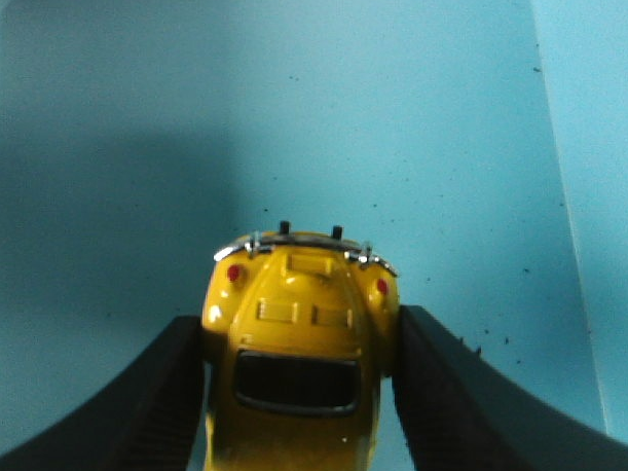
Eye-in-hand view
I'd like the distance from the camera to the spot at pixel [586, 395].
~189 mm
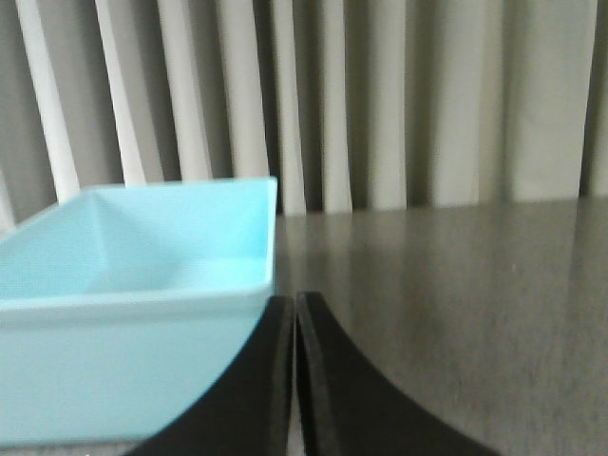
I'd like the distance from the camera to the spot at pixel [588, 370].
~351 mm
